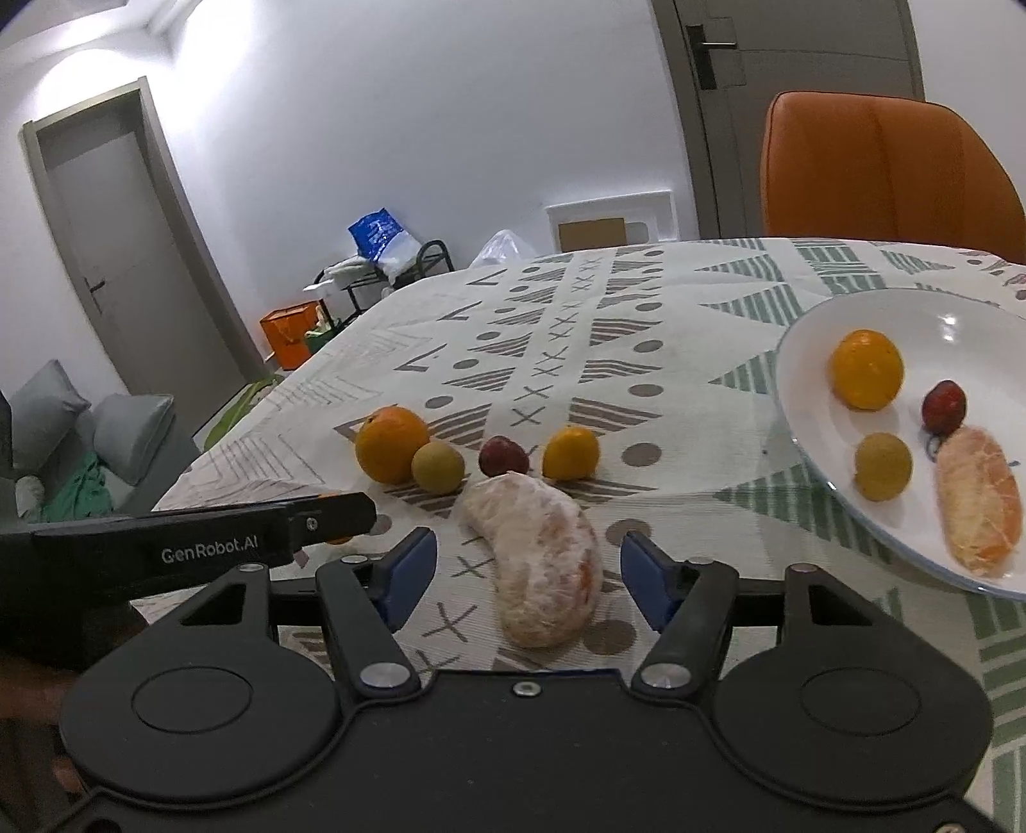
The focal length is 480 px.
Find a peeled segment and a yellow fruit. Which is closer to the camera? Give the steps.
Peeled segment: at (543, 542), depth ≈ 17.7 cm
Yellow fruit: at (571, 452), depth ≈ 21.5 cm
Compare the depths: 17.7 < 21.5
Closer: peeled segment
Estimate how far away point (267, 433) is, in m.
0.342
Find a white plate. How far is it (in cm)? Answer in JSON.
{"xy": [828, 432], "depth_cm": 17.9}
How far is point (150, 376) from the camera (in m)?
1.929
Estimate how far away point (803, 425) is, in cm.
16.4
